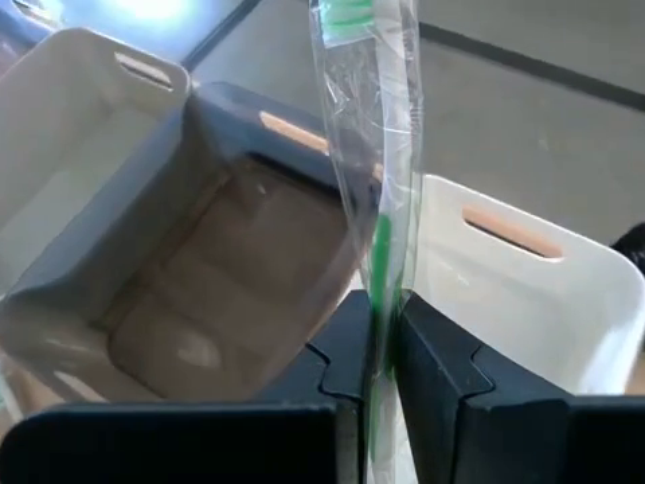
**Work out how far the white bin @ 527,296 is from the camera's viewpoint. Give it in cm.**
26.2

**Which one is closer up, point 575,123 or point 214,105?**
point 214,105

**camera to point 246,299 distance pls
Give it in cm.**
30.6

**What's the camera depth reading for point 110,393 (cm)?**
28.9

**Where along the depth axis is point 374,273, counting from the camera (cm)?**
10.9

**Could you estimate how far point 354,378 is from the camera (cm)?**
6.3

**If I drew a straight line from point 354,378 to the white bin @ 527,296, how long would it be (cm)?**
23.4

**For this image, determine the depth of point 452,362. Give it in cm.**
6.8

